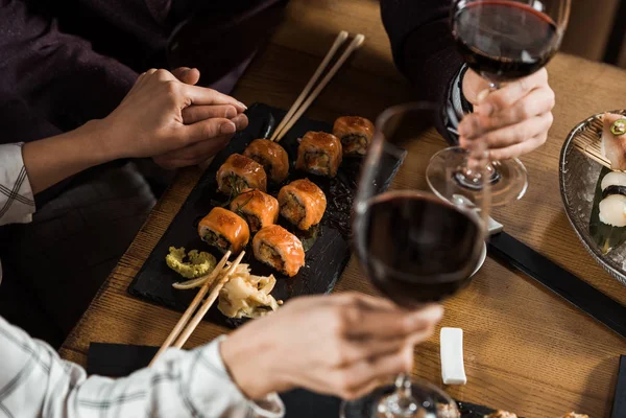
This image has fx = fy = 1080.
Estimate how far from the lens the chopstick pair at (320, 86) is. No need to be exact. 1157 millimeters.
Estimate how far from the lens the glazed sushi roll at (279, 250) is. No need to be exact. 978 millimeters.
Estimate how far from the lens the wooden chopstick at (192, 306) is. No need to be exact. 936 millimeters.
